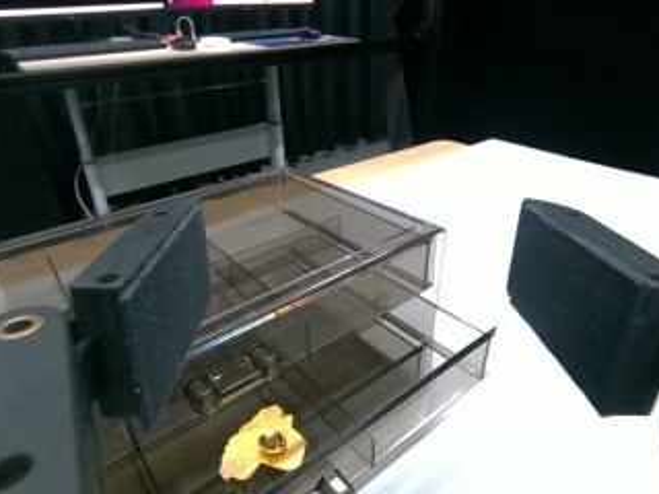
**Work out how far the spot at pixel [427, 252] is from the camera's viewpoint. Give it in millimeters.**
Around 212 mm.

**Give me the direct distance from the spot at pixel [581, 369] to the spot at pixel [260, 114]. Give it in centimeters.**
The distance is about 217.1 cm.

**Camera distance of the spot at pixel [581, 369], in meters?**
Its depth is about 0.085 m.

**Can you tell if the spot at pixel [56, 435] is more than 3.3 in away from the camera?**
Nope

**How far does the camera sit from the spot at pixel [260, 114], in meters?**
Roughly 2.120 m from the viewpoint.

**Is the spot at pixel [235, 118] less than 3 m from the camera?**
Yep

